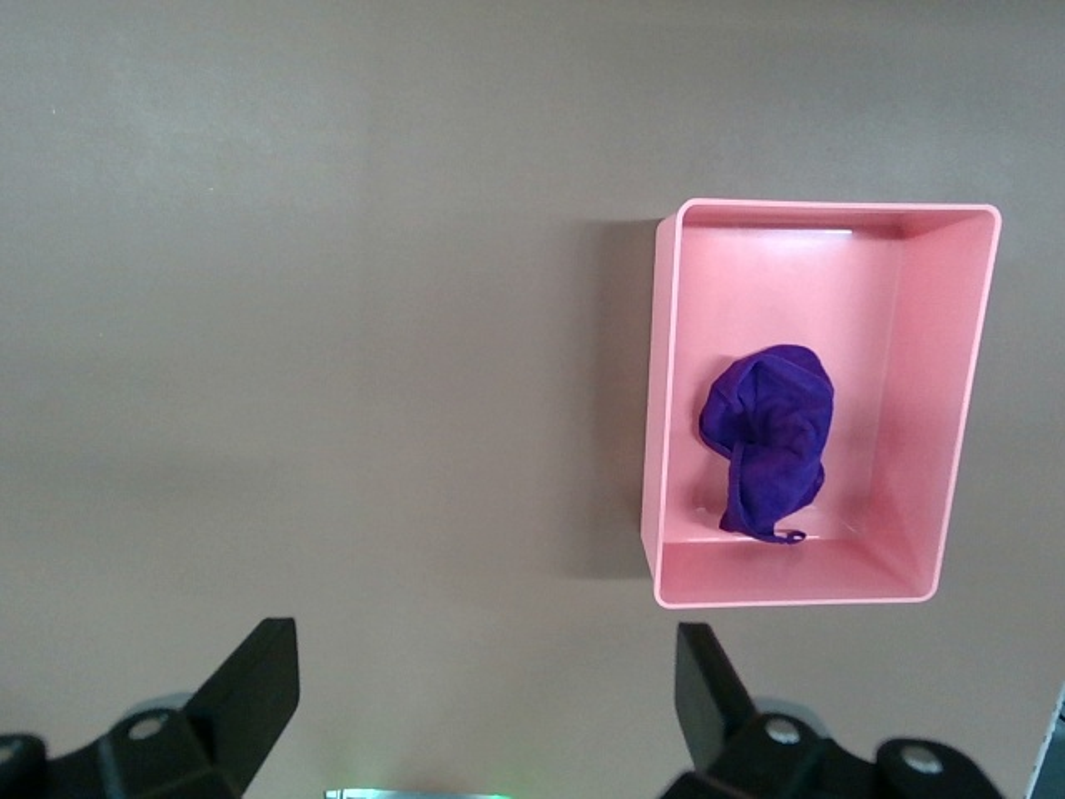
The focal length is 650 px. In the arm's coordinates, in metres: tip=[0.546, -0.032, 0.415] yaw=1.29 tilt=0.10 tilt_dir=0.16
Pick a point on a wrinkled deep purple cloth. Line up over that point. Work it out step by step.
Wrinkled deep purple cloth: pixel (767, 411)
Going straight down, the gripper lands at: (499, 372)
Gap right in the image ≈ 0.229 m
Gap up in the image ≈ -0.031 m
Image right, in the arm's axes = (cos(yaw), sin(yaw)) = (cos(1.29), sin(1.29)) = (0.277, 0.961)
Image up, in the arm's axes = (-sin(yaw), cos(yaw)) = (-0.961, 0.277)
Move = gap right × image right + gap up × image up = 0.229 × (0.277, 0.961) + (-0.031) × (-0.961, 0.277) = (0.093, 0.211) m
New position = tip + move = (0.546, -0.032) + (0.093, 0.211) = (0.639, 0.179) m
Distance to move = √(0.093² + 0.211²) = 0.231 m
Lined up to begin with (within 0.02 m)? 0.231 ≥ 0.02, so no
